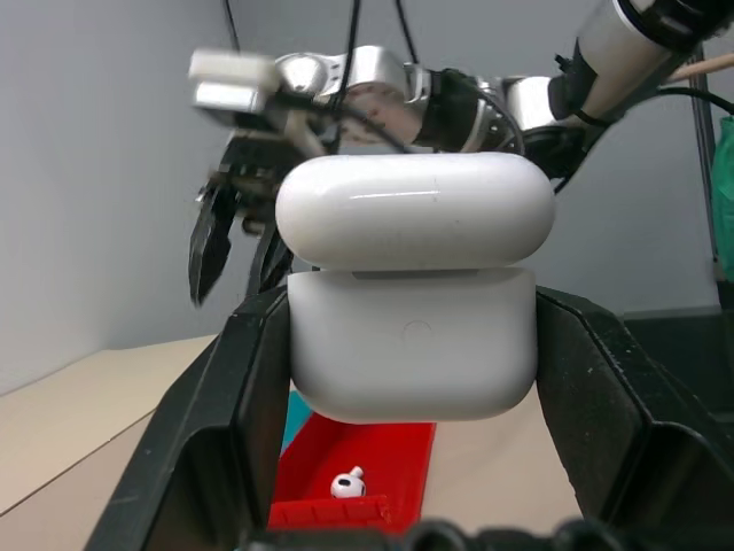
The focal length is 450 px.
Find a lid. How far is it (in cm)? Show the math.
Position in the image: (414, 214)
Endpoints: (275, 215), (555, 209)
Size in pixels = √((555 − 275)² + (215 − 209)²) = 280 px
Real size ≈ 4.9 cm
Depth = focal length × real size / size in pixels = 450 × 4.9 / 280 = 7.9 cm
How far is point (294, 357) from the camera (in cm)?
9.1
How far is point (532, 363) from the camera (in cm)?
8.7
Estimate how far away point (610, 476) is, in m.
0.06
